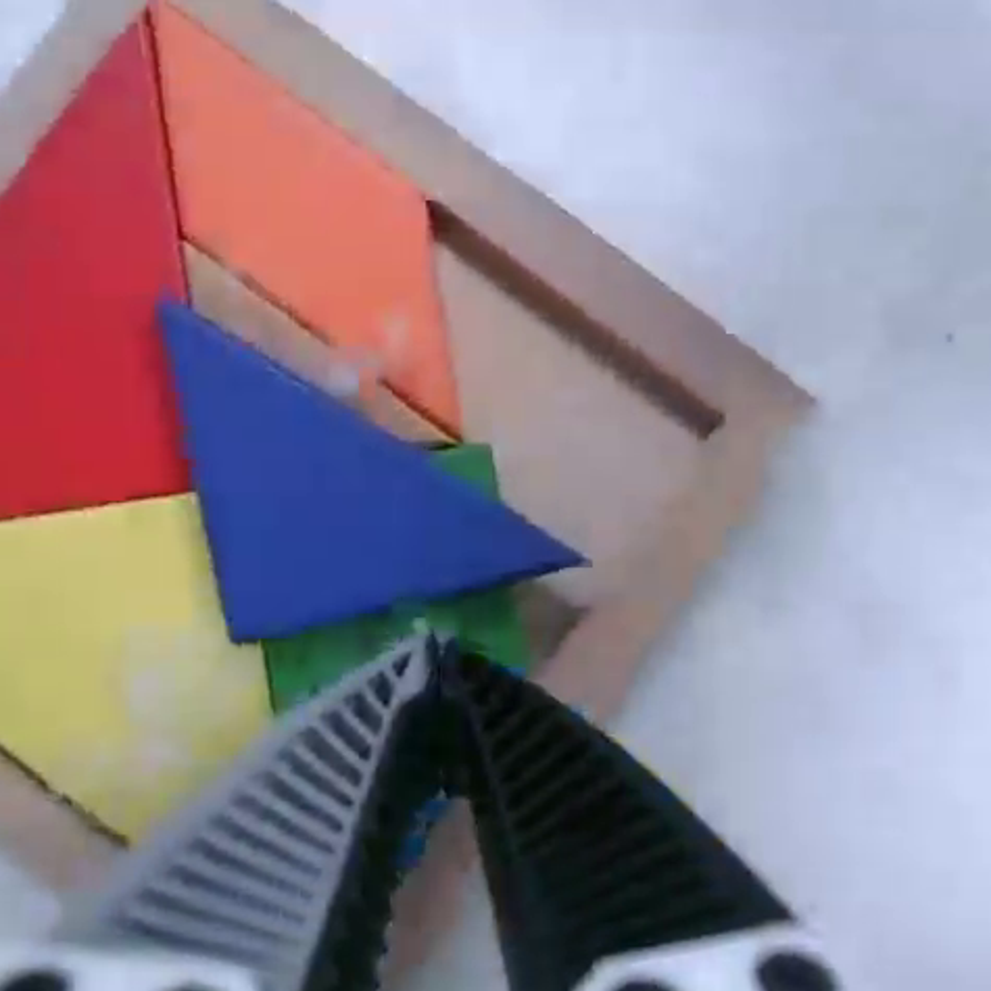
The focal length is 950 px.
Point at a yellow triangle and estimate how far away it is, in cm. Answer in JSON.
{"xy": [57, 637], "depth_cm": 12.7}
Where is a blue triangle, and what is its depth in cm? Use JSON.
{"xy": [336, 503], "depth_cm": 11.9}
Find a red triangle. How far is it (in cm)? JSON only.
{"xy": [23, 384], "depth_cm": 12.8}
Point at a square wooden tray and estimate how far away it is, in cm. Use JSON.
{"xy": [743, 399], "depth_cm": 12.6}
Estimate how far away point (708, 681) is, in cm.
13.2
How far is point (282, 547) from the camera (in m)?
0.120
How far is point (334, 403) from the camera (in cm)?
12.0
